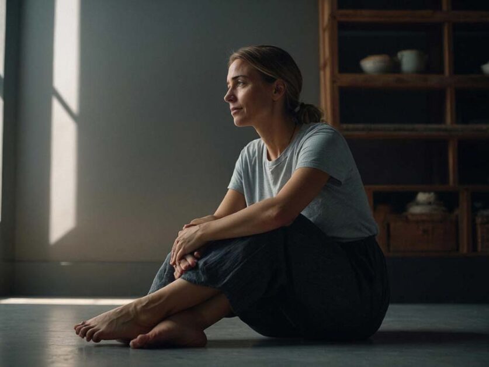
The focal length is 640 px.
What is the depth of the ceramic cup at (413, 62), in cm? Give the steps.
Endpoints: (396, 56), (426, 56)
Real size: about 17.6 cm
Size in pixels = 426 - 396 = 30 px
Distance from the camera = focal length * real size / size in pixels = 640 * 17.6 / 30 = 375.5 cm
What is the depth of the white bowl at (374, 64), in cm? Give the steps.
Endpoints: (359, 65), (392, 63)
Real size: about 19.7 cm
Size in pixels = sqrt((392 - 359)^2 + (65 - 63)^2) = 33 px
Distance from the camera = focal length * real size / size in pixels = 640 * 19.7 / 33 = 382.1 cm
